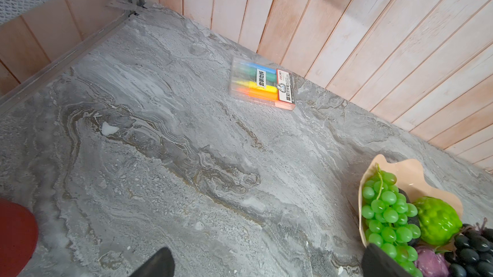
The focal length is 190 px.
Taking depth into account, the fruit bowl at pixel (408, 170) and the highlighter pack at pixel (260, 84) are 31.5 cm apart.
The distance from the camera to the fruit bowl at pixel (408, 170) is 35.3 cm.
